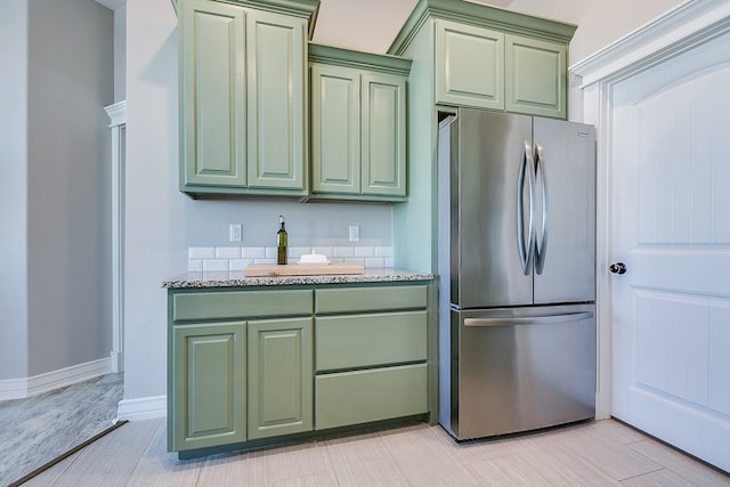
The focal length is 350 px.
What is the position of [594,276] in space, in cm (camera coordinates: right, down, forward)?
(142, 20, 219)

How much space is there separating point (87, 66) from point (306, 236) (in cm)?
251

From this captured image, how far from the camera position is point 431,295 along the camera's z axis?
2.15m

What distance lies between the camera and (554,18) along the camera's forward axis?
8.29 ft

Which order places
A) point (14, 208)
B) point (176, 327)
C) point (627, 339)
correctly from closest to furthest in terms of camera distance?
point (176, 327) < point (627, 339) < point (14, 208)

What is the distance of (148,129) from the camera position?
7.59ft

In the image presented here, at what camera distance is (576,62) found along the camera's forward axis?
2346 millimetres

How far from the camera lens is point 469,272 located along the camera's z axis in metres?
1.96

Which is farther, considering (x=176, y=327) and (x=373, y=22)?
(x=373, y=22)

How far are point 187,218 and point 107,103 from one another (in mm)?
1800

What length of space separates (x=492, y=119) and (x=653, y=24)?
881 millimetres

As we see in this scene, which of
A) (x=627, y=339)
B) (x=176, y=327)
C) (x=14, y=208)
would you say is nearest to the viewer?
(x=176, y=327)

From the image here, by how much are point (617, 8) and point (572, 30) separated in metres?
0.30

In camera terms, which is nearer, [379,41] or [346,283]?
[346,283]

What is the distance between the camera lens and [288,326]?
190 cm

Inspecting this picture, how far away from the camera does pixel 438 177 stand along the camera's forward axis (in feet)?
7.15

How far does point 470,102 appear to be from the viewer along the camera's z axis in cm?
223

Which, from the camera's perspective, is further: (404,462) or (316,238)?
(316,238)

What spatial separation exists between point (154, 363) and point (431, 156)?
2.24m

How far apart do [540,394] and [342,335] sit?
1.21 metres

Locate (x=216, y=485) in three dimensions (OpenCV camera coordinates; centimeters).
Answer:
(-69, 112, 164)

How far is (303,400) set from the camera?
1.93 m

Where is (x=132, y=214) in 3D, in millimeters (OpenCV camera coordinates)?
(-1506, -185, 2289)
